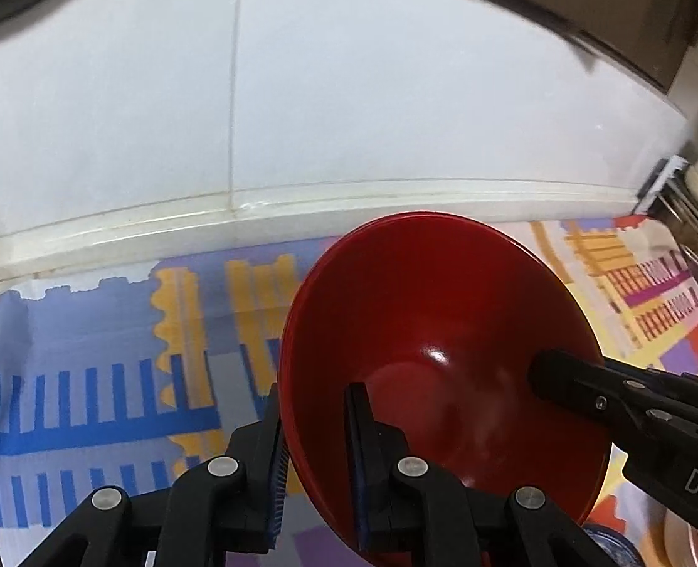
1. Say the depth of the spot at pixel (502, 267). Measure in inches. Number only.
5.1
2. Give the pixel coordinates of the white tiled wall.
(124, 96)
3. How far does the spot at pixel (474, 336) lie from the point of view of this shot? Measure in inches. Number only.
5.5
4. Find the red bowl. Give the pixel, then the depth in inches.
(444, 347), 5.7 inches
